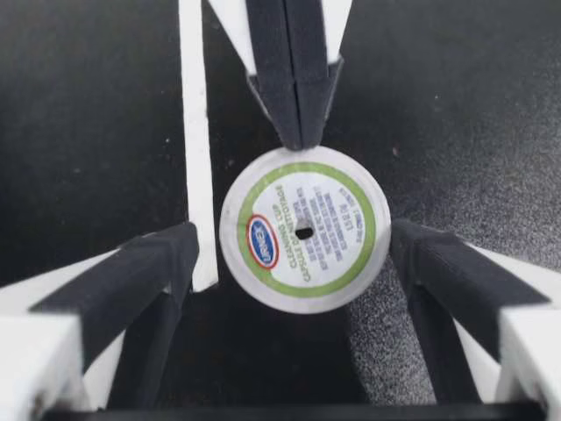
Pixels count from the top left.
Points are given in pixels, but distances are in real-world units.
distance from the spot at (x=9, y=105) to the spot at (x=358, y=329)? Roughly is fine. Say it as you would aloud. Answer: Sixteen centimetres.
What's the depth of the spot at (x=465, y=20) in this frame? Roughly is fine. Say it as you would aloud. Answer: Twenty-two centimetres.
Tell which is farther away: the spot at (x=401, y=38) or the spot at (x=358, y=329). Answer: The spot at (x=401, y=38).
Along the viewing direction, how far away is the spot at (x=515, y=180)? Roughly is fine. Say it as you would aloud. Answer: Twenty-one centimetres.
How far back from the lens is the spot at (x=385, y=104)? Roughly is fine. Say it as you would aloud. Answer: Twenty-one centimetres.
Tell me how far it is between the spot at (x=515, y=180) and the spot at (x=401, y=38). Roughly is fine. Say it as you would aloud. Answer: Seven centimetres.
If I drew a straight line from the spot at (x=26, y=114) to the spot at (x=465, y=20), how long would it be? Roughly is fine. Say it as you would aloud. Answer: Eighteen centimetres.
